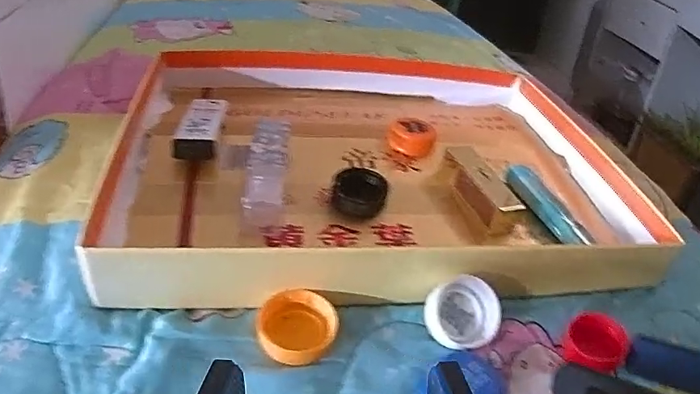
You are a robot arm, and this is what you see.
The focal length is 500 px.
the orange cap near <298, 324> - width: 3.2 cm
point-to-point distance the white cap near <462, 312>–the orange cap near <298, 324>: 6.9 cm
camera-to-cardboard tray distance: 20.0 cm
